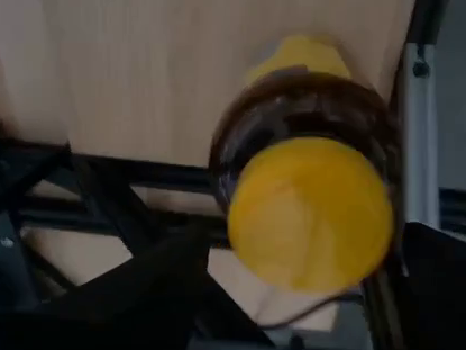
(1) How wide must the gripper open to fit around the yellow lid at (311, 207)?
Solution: around 0.046 meters
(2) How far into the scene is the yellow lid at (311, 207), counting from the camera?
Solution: around 0.096 meters
